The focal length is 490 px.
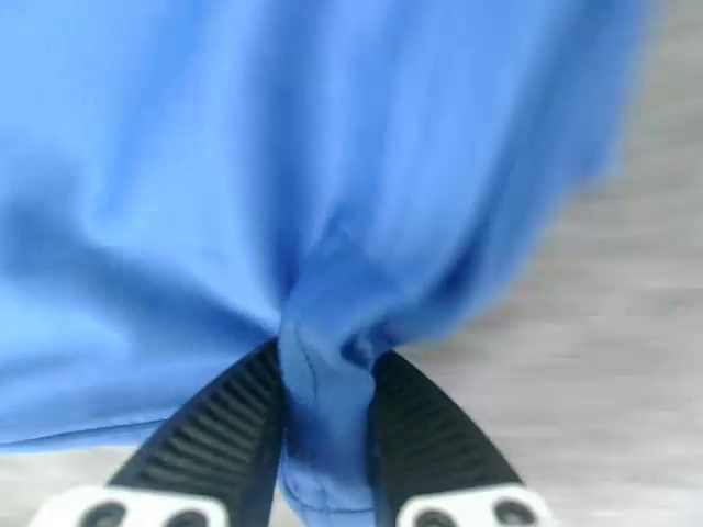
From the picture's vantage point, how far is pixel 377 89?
3.75 inches

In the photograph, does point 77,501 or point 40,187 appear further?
point 40,187

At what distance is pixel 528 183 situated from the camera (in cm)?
10.1

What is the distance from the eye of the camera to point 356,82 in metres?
0.095

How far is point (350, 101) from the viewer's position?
0.097m

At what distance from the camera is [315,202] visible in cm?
10.9

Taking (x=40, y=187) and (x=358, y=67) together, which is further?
(x=40, y=187)

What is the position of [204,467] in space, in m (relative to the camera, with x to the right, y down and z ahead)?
(-0.027, 0.034, 0.084)

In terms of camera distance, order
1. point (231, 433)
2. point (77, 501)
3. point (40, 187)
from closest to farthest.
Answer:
point (77, 501), point (231, 433), point (40, 187)

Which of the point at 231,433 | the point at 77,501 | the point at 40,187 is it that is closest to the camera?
the point at 77,501

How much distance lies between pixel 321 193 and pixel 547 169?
4.7cm

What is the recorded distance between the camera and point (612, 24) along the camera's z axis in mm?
85

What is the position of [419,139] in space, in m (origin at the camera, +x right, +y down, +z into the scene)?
(0.011, -0.025, 0.098)

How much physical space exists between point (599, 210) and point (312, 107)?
0.065 metres

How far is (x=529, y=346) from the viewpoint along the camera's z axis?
0.425 ft

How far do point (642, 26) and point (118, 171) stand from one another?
10.9cm

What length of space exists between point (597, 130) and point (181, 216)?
8.9 cm

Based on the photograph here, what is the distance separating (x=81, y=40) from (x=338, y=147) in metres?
0.054

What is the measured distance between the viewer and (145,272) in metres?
0.123

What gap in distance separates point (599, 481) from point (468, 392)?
56 mm

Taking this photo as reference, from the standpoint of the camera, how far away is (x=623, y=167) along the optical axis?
0.332ft

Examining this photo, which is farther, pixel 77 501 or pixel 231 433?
pixel 231 433

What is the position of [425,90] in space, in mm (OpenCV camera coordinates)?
(12, -33, 93)
